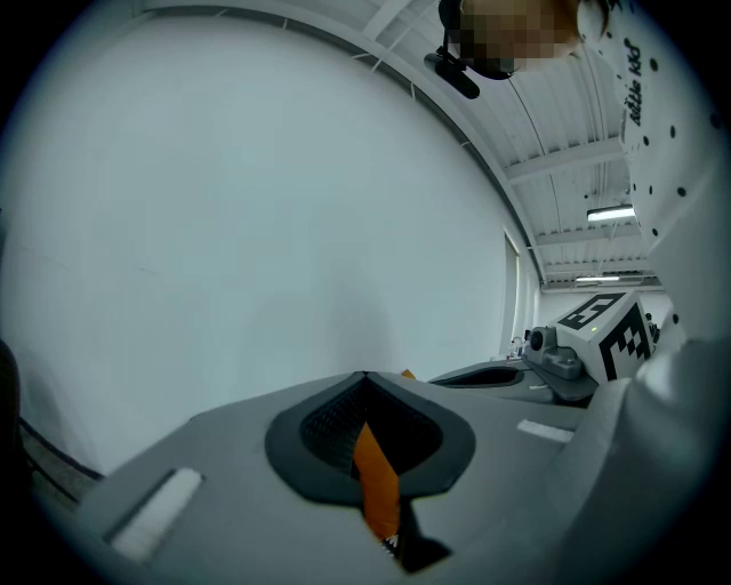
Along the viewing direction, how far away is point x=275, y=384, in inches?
Depth: 17.4 in.

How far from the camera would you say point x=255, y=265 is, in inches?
About 16.9 in.

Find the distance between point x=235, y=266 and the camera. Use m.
Depth: 0.402 m.

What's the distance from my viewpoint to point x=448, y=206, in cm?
It's about 94.7 cm away.

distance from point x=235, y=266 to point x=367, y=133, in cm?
It comes to 80.5 cm.

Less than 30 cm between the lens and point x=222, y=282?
Nope.

